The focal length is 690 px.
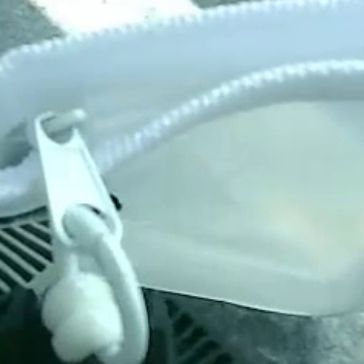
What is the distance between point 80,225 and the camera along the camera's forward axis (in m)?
0.110

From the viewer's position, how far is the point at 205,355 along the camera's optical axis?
0.108 metres

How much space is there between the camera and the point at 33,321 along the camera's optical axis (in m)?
0.114

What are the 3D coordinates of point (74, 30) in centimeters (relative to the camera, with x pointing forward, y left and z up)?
(38.4, 6.0, 8.5)

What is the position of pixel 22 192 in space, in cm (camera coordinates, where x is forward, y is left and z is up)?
(13.9, 3.3, -0.2)

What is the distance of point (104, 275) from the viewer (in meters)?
0.112

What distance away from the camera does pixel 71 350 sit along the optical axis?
0.351 ft

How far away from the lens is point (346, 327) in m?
0.316

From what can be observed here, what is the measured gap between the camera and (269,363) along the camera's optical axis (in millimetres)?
302

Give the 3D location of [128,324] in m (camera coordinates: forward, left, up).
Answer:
(0.110, 0.008, -0.023)

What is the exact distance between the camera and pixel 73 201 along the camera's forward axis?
11.3cm

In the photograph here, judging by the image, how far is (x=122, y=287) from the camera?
11.1 cm
